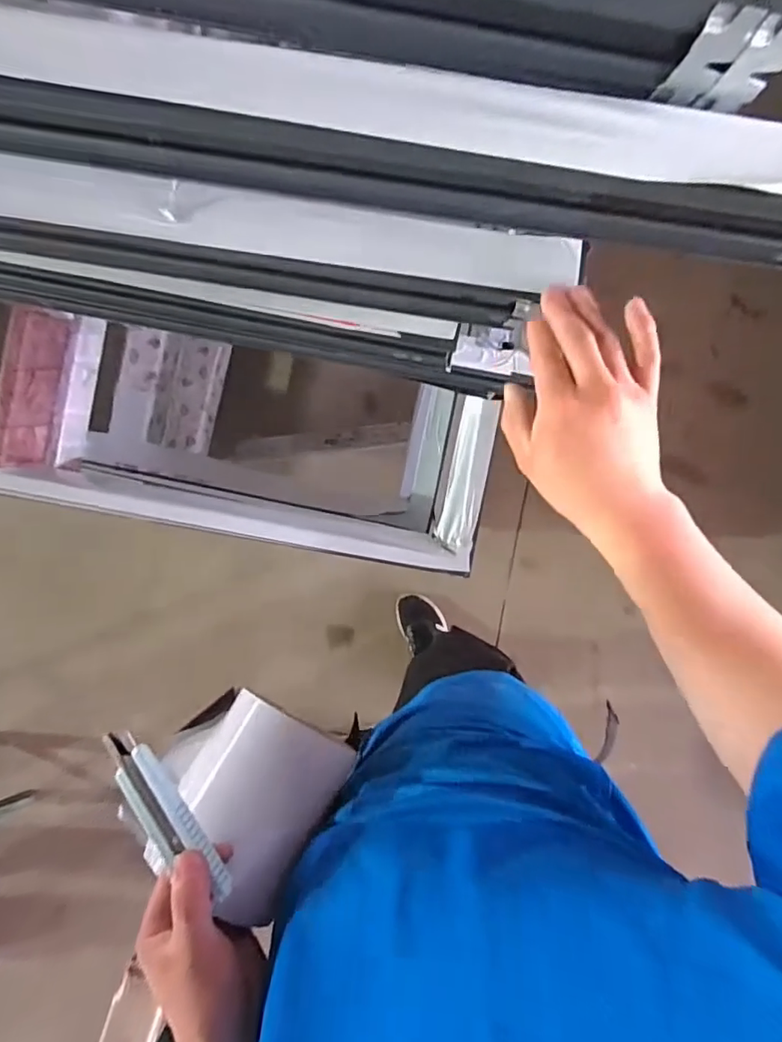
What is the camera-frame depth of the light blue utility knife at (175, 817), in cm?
39.2
